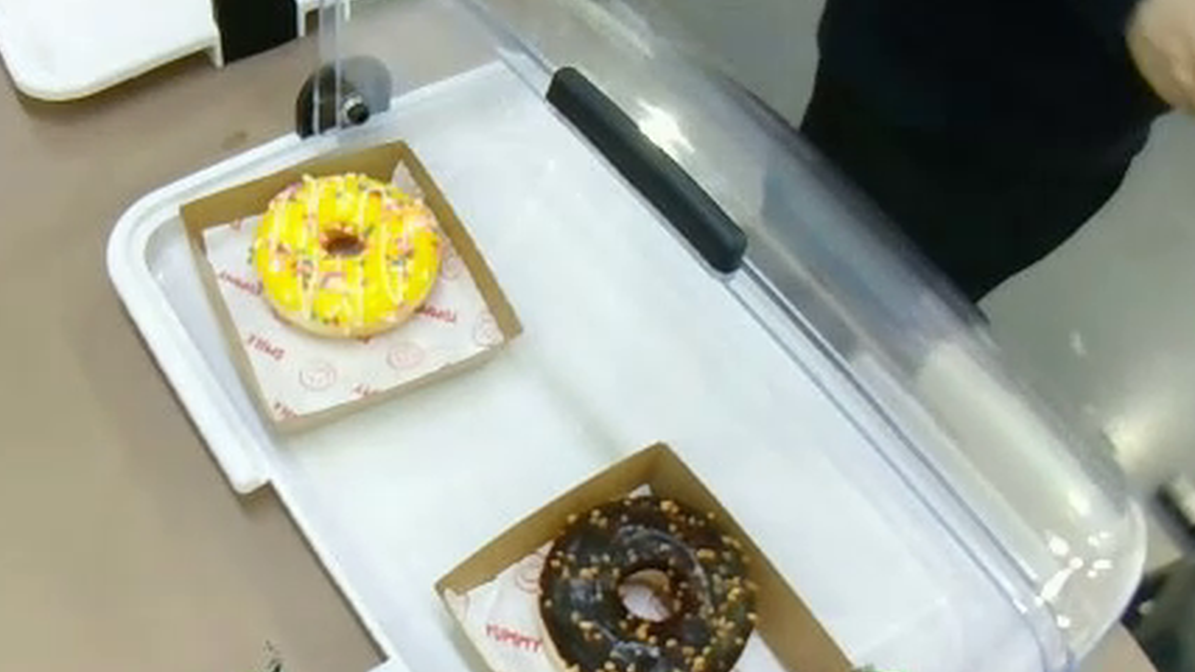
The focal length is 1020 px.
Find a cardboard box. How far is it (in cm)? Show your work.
Location: (384, 158)
Endpoints: (221, 326), (468, 234)
Apparent size = √((468 - 221)² + (326 - 234)²) = 264 px
Physical size ≈ 13.5 cm
Depth = focal length · physical size / apparent size = 1020 · 13.5 / 264 = 52.2 cm
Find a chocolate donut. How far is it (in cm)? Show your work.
Location: (619, 653)
Endpoints: (541, 599), (754, 599)
Apparent size = 754 - 541 = 213 px
Physical size ≈ 9.2 cm
Depth = focal length · physical size / apparent size = 1020 · 9.2 / 213 = 44.1 cm
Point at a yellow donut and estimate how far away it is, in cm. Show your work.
Location: (348, 242)
Endpoints: (256, 256), (440, 256)
Apparent size = 440 - 256 = 184 px
Physical size ≈ 9.3 cm
Depth = focal length · physical size / apparent size = 1020 · 9.3 / 184 = 51.6 cm
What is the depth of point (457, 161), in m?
0.568
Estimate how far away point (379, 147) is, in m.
0.528
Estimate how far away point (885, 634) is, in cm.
46.1
